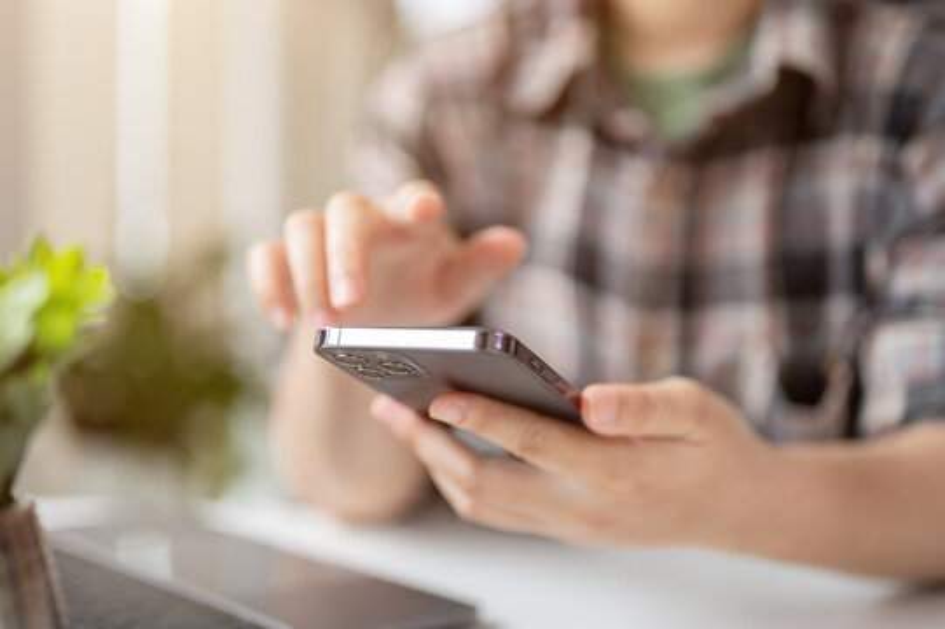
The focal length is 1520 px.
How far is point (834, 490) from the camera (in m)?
0.76
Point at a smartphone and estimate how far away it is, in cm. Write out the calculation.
Pixel: (448, 366)
Endpoints: (315, 341), (577, 390)
Span in pixels = √((577 − 315)² + (390 − 341)²) = 267 px
Real span ≈ 10.0 cm
Distance = focal length × real span ÷ span in pixels = 1520 × 10.0 ÷ 267 = 56.9 cm
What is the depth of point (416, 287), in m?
0.82
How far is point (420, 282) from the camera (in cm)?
81.9
